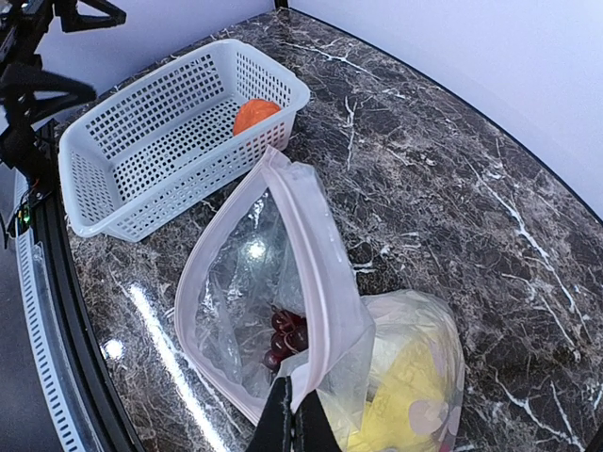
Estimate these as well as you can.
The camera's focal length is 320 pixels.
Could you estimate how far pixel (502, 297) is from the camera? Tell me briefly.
The camera is 0.332m from pixel (502, 297).
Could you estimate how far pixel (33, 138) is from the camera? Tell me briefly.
The camera is 0.480m from pixel (33, 138).
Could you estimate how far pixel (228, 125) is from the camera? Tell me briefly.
The camera is 0.521m from pixel (228, 125).
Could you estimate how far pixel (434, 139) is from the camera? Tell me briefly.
The camera is 0.464m from pixel (434, 139).
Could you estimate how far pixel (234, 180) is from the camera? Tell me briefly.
The camera is 0.460m from pixel (234, 180).
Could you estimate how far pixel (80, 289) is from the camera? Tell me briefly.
The camera is 0.400m from pixel (80, 289).
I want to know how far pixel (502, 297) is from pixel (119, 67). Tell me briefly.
Roughly 0.920m in a straight line.
